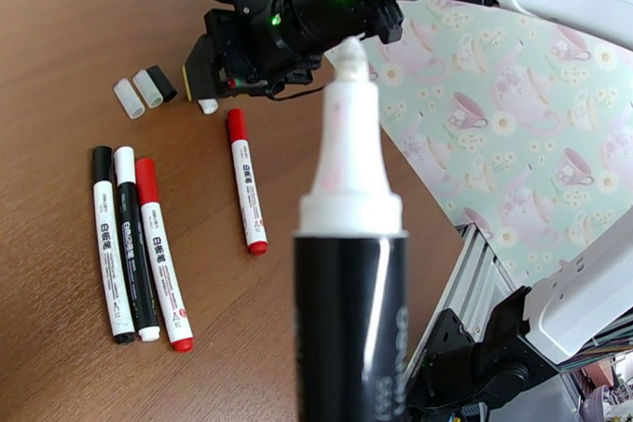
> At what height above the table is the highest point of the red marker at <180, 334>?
around 1.5 cm
